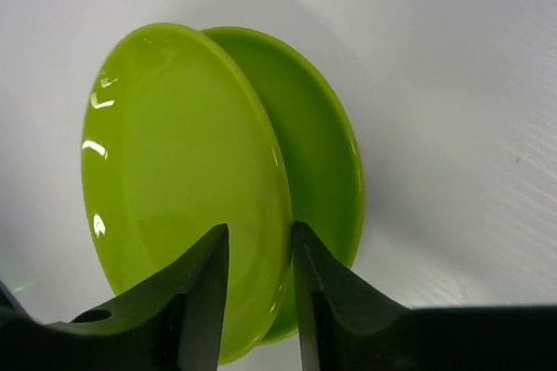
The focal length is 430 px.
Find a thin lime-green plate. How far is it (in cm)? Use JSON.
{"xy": [313, 130], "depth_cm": 18.4}
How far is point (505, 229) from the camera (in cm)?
15.7
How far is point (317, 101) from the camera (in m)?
0.183
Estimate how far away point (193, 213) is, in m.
0.200
